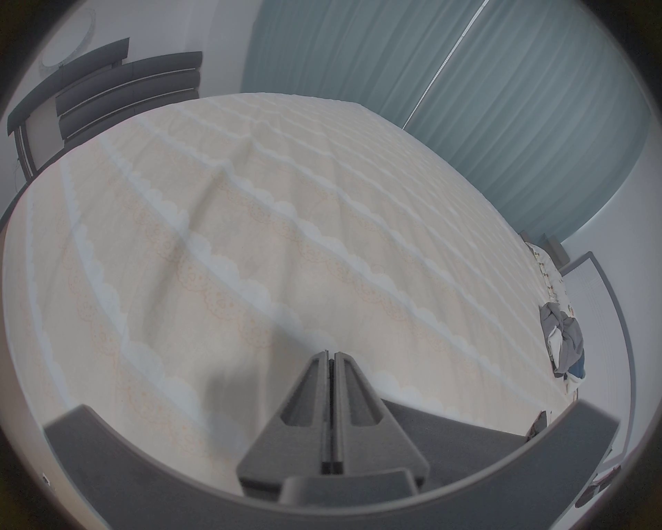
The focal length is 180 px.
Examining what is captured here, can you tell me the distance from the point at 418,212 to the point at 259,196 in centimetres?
23.7

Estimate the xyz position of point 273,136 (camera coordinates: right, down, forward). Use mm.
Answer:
(-90, -203, 238)

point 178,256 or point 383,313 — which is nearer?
point 178,256

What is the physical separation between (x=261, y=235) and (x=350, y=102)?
1.04m

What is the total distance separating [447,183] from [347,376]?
0.62 meters

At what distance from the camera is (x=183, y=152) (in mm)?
158

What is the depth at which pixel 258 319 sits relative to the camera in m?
0.11

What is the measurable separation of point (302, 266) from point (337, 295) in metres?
0.04

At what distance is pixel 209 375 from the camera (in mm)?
79

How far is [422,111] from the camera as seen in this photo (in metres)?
0.87

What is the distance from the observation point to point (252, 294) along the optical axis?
0.11m

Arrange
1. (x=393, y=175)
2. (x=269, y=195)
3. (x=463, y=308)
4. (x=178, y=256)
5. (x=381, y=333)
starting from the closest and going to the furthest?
(x=178, y=256)
(x=381, y=333)
(x=269, y=195)
(x=463, y=308)
(x=393, y=175)

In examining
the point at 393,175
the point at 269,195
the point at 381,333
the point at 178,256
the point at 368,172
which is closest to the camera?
the point at 178,256

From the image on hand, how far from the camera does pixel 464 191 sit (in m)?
0.55

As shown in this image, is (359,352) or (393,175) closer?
(359,352)

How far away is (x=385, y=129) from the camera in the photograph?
586 mm

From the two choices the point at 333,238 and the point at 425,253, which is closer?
the point at 333,238

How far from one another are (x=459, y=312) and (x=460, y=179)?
79.5cm

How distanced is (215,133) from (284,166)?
135 mm

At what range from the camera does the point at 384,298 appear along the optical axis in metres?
0.15

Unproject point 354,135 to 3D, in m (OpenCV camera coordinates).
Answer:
(0.060, -0.318, 0.377)

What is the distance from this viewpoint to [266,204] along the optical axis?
157 millimetres

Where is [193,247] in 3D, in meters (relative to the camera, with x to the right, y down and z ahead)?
(-0.099, -0.012, 0.110)
